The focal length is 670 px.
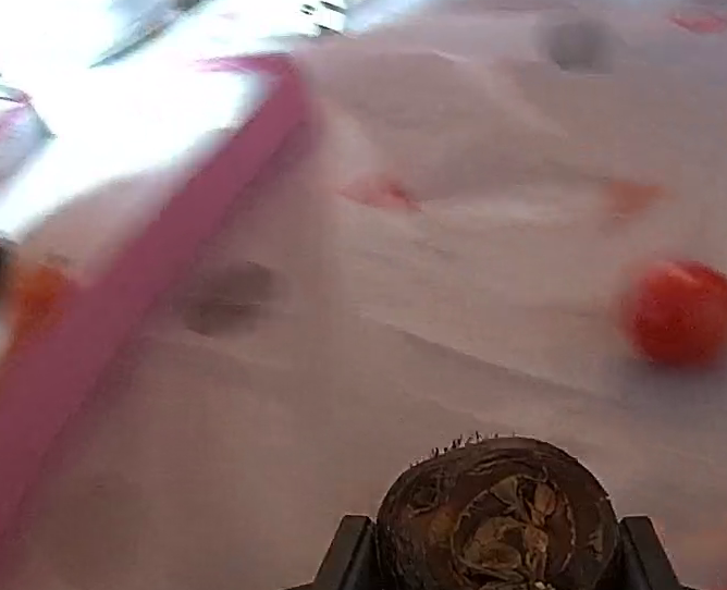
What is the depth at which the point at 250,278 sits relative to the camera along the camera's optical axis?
206 mm

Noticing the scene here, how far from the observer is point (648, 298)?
14.7cm

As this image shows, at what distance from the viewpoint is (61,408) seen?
0.168 meters

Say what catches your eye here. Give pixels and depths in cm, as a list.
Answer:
- dark round fruit (498, 558): 9.5 cm
- red tomato (680, 299): 14.3 cm

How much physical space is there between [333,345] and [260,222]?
0.067 metres

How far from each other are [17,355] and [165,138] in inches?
6.25

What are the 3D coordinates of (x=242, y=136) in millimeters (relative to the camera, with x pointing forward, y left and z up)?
(228, 43, 55)

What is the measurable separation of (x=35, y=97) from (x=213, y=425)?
0.858 ft

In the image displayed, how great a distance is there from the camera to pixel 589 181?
0.697 feet

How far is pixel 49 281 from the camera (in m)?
0.200

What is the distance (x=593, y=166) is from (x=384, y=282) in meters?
0.086

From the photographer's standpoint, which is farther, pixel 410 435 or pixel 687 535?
pixel 410 435

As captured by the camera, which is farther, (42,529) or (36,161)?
(36,161)

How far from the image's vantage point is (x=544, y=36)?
0.891 feet

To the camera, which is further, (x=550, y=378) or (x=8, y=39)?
(x=8, y=39)

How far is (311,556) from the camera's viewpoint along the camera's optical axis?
0.136m

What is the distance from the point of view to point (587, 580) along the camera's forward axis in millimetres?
91

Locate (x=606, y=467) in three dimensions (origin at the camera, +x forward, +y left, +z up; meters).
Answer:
(0.137, -0.053, -0.038)
